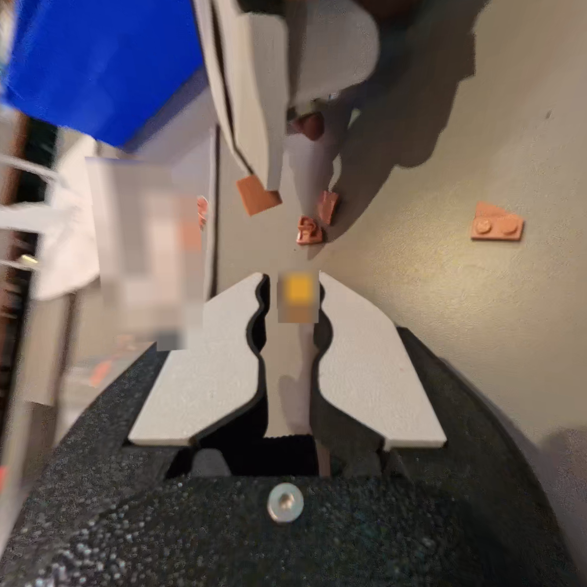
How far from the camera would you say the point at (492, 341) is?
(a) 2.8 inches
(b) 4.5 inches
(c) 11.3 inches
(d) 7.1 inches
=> b
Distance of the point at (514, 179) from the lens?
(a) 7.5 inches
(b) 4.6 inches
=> b
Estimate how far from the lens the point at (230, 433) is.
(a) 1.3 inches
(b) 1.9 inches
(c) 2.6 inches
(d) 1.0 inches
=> c
